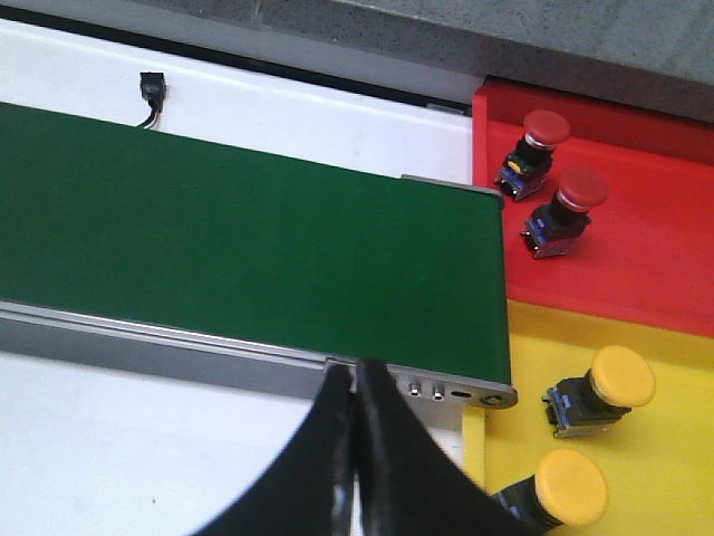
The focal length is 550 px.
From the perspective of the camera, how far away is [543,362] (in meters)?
0.40

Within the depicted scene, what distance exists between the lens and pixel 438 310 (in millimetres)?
340

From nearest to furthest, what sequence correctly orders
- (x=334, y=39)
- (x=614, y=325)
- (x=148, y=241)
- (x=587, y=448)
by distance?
(x=148, y=241) < (x=587, y=448) < (x=614, y=325) < (x=334, y=39)

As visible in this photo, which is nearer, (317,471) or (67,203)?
(317,471)

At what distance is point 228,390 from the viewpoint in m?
0.36

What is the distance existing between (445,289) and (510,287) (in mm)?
78

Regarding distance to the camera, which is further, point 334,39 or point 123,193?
point 334,39

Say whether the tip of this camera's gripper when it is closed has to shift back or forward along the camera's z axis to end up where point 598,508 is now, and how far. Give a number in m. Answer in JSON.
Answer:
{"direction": "forward", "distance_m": 0.155}

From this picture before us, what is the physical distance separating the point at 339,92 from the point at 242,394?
32.5 centimetres

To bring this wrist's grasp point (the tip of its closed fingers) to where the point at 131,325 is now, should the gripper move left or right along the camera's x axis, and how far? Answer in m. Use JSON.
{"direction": "left", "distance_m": 0.127}

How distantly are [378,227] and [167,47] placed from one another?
13.02 inches

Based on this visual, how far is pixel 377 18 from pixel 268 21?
10.1 cm

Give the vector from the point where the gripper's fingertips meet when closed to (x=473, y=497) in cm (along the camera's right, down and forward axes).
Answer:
(1.2, -0.2, -4.9)

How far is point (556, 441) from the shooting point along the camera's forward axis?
1.214 ft

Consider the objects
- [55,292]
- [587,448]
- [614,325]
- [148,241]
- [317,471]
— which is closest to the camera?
[317,471]

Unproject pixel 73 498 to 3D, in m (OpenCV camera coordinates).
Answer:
(-0.159, 0.138, 0.314)

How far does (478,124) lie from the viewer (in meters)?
0.51

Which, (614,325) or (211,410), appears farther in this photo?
(614,325)

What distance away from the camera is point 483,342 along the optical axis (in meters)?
0.33

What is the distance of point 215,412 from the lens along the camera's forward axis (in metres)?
0.35

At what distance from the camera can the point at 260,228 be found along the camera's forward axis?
1.170 feet

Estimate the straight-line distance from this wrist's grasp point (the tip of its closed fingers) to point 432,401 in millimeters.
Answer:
258

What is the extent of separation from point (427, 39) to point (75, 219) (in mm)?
328

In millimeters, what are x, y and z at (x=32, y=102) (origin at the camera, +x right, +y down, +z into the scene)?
(-282, -134, 487)

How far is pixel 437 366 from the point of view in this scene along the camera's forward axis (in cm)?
31.7

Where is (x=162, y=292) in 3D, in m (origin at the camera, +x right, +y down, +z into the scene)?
(-0.111, 0.021, 0.320)

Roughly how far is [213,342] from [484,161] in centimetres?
28.8
